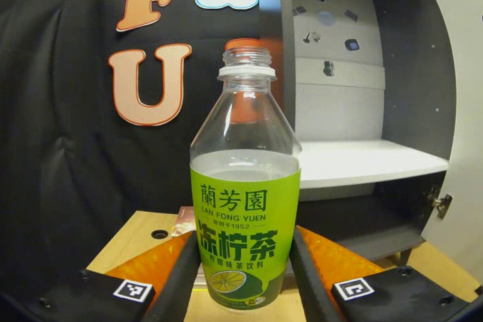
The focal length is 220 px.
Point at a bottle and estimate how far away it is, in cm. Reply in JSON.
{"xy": [246, 146], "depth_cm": 10.1}
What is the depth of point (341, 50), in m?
0.534
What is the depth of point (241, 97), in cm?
11.1
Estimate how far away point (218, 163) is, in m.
0.100
